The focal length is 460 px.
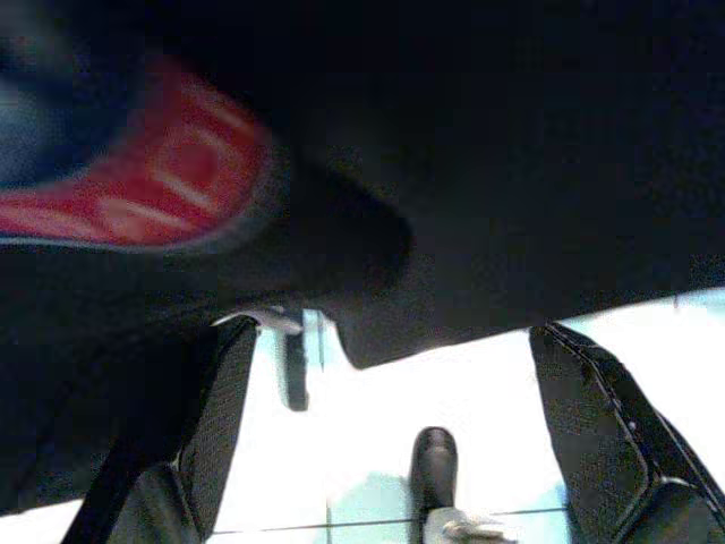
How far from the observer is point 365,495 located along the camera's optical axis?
0.631 meters

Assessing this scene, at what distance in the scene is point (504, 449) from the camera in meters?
0.638

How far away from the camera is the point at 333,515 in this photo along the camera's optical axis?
2.055ft

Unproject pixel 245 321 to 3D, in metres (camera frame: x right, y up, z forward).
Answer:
(-0.029, -0.012, 0.110)

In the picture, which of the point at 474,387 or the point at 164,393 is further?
the point at 474,387

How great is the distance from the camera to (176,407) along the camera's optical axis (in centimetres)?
7.3

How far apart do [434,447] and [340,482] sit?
13.9 centimetres

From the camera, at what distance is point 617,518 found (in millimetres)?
73

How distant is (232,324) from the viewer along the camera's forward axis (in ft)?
0.327

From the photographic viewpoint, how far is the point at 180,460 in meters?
0.065

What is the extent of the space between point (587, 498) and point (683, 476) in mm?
22

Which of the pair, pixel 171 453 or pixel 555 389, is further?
pixel 555 389

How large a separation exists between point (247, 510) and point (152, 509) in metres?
0.652

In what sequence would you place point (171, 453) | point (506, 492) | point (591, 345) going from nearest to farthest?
point (171, 453)
point (591, 345)
point (506, 492)

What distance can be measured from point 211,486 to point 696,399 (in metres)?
0.773

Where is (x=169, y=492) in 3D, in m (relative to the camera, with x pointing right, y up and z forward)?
(-0.028, -0.032, 0.067)

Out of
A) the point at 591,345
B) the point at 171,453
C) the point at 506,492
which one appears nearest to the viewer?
the point at 171,453

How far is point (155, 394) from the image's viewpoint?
76mm

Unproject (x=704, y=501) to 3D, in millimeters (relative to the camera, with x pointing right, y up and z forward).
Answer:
(48, -33, 65)

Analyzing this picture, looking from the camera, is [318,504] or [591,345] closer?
[591,345]

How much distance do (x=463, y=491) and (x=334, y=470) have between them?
179 mm

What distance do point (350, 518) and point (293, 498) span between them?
8.2 centimetres

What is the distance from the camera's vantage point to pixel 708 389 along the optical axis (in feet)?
2.153
